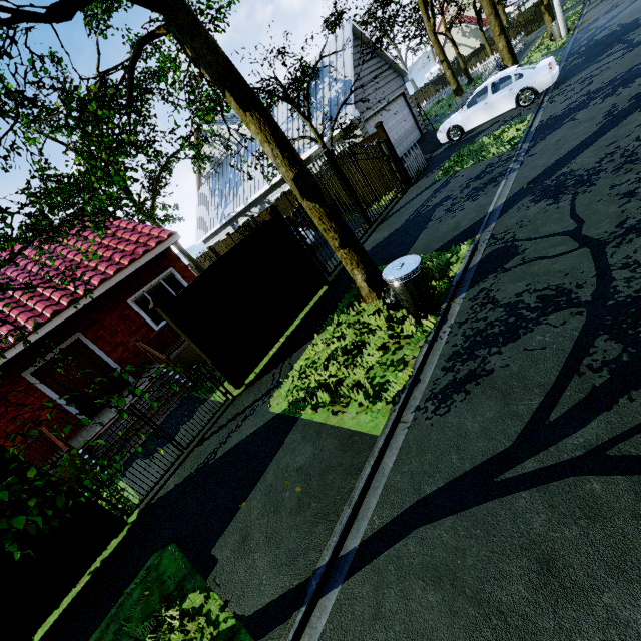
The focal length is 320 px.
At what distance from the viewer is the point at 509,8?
4219 cm

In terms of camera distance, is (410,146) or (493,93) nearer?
(493,93)

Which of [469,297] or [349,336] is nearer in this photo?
[469,297]

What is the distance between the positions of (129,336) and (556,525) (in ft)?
38.6

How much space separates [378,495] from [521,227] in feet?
17.4

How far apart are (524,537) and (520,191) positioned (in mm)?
7077

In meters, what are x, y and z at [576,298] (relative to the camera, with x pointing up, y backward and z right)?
(0.26, -3.90, 3.12)

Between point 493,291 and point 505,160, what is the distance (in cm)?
643

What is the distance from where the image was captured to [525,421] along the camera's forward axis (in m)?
3.13

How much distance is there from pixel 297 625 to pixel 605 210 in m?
6.62

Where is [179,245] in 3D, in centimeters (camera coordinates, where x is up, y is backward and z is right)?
(544, -2336, -1026)

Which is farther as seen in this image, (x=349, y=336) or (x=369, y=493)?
(x=349, y=336)

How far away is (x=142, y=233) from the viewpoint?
39.1 feet

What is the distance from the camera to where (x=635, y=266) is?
3.76 metres

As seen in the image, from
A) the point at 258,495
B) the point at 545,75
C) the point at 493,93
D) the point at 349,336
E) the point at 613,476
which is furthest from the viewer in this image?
the point at 493,93

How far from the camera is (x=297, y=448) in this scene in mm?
4680

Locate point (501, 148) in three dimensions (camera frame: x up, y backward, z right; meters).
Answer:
(5.23, -9.76, 5.50)

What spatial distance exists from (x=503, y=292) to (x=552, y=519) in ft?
10.5

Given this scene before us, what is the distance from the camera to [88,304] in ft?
33.3

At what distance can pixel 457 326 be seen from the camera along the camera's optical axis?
4855 millimetres

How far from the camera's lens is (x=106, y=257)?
10969mm

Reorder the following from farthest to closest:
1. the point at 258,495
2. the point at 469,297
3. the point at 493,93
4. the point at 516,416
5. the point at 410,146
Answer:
the point at 410,146 > the point at 493,93 > the point at 469,297 > the point at 258,495 > the point at 516,416

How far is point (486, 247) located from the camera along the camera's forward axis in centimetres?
612
